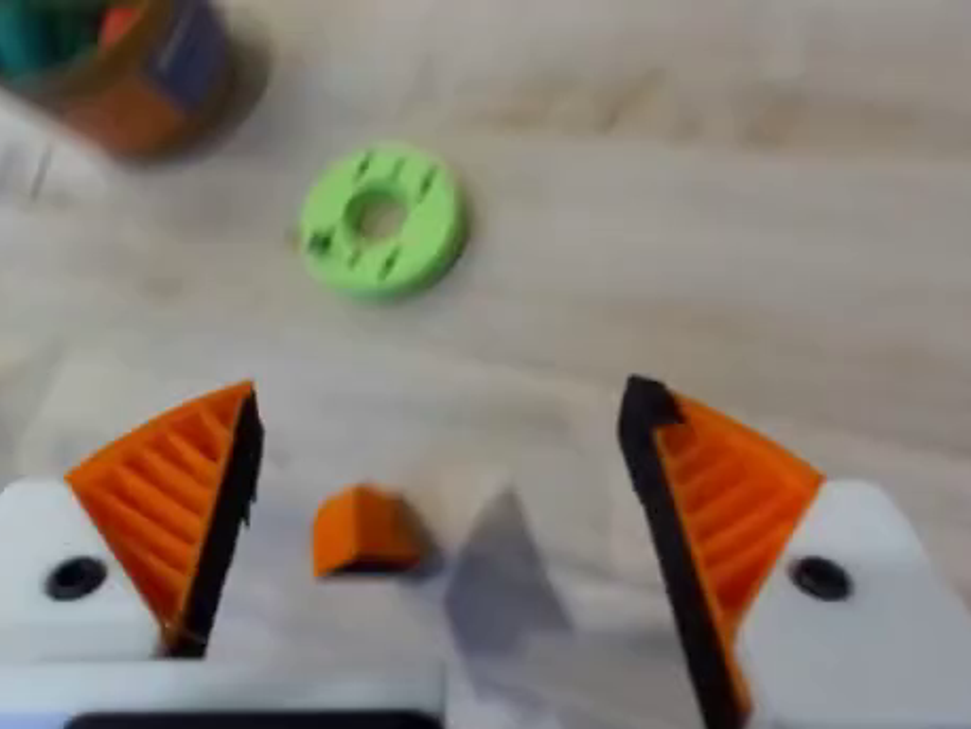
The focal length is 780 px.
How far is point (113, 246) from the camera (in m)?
0.476
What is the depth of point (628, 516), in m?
0.349
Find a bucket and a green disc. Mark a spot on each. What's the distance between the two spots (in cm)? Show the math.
Bucket: at (138, 94), depth ≈ 42.1 cm
Green disc: at (389, 183), depth ≈ 41.4 cm
Offset in the image plane ≈ 14.5 cm
Depth offset = 42.1 - 41.4 = 0.7 cm
Total distance = √(offset in the image plane² + depth offset²) = √(14.5² + 0.7²) = 14.5 cm
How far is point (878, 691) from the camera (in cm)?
13.5
